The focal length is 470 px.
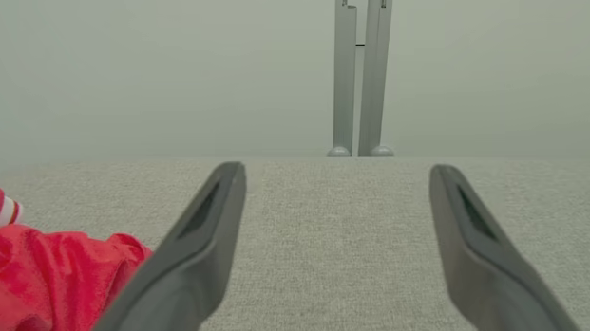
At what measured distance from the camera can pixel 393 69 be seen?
0.717m

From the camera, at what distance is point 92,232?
0.357 m

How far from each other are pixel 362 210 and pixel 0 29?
1.975 feet

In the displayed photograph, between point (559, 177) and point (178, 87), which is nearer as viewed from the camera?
point (559, 177)

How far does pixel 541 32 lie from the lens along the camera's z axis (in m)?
0.680

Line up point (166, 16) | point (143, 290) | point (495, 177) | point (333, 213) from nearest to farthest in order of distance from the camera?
point (143, 290) → point (333, 213) → point (495, 177) → point (166, 16)

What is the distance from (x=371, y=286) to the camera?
292mm

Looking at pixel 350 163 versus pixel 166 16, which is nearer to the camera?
pixel 350 163

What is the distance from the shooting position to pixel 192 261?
0.078m

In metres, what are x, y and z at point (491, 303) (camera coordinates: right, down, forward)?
(0.032, 0.022, 0.074)

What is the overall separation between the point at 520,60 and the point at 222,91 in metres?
0.466

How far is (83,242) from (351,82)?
53.6 cm

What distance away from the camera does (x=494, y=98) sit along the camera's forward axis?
0.734 m

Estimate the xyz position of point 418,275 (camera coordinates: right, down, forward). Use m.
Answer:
(0.080, 0.071, 0.298)

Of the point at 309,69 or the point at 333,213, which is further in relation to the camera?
the point at 309,69

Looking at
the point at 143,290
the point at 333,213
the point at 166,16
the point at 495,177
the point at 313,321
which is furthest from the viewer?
the point at 166,16

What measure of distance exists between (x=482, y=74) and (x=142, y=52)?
52.0 centimetres

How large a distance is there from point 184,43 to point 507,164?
1.562 ft

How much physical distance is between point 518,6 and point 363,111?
0.280 metres

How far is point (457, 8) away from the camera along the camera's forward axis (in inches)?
26.34

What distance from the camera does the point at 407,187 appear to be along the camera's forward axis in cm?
40.4

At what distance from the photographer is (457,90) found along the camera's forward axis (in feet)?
2.394

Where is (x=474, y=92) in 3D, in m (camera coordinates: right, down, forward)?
(0.291, -0.119, 0.730)
